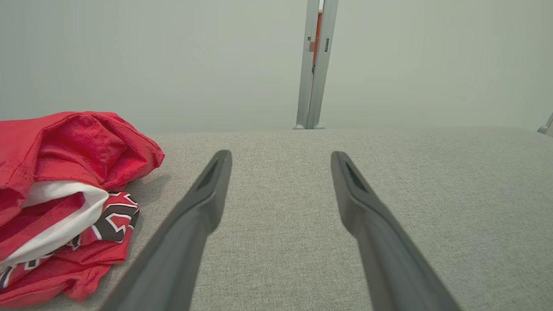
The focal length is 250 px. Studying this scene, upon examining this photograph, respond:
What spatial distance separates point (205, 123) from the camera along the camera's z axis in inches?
29.08

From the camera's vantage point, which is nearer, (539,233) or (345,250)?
(345,250)

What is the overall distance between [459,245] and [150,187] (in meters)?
0.349

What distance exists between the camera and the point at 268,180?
0.321 metres

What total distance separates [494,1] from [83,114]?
992 millimetres

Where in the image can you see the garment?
[25, 193]

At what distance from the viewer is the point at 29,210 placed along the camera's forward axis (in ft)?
0.585

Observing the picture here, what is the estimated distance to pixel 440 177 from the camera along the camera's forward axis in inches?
13.75

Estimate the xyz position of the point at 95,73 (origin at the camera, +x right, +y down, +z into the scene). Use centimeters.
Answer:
(-47.1, -21.5, 62.2)

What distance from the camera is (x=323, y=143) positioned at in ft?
1.391

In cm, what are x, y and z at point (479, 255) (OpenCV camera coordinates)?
(20.2, 9.9, 24.4)

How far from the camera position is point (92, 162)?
0.223 metres

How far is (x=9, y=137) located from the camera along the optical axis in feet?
0.583

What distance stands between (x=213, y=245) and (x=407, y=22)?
75.1 cm

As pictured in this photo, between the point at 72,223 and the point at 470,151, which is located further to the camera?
the point at 470,151

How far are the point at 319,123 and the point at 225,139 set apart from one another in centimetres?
44.5

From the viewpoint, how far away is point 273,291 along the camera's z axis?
0.207 metres

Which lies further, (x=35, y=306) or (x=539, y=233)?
(x=539, y=233)
